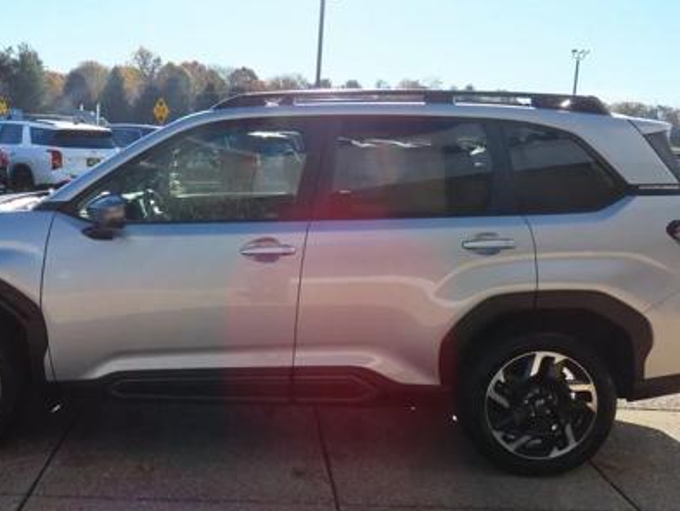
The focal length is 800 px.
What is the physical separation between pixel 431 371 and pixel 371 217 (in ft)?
2.55

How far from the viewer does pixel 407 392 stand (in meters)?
3.81

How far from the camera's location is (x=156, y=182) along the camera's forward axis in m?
3.77

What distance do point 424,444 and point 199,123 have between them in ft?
6.63

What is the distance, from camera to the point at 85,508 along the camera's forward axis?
330cm

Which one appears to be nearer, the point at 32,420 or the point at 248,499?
the point at 248,499

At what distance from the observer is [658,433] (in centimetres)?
467

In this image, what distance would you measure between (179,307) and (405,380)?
1111 millimetres

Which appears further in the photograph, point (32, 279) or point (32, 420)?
point (32, 420)

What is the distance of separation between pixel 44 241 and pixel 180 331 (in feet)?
2.49

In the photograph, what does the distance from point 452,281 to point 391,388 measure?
0.58m

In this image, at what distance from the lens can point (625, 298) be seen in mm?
3834

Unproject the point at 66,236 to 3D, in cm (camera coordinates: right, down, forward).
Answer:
(-126, -9, 359)

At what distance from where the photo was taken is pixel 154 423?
14.1 ft

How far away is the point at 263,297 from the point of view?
11.9 feet

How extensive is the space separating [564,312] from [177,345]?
1.84 metres

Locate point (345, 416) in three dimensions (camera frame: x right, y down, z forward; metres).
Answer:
(0.03, 0.92, 4.61)

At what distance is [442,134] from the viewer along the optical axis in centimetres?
386

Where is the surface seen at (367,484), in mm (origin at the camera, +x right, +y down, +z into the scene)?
(124, 1055, 3729)

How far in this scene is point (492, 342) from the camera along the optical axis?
3.84 metres
